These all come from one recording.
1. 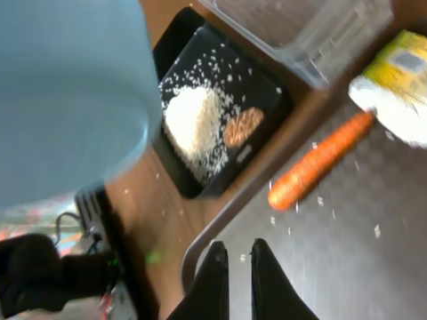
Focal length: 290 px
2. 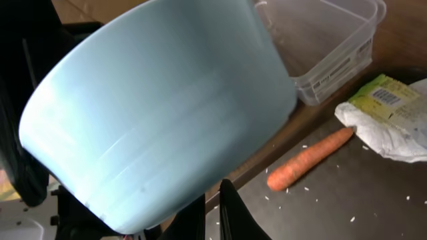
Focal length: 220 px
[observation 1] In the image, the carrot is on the right.
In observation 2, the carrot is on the right.
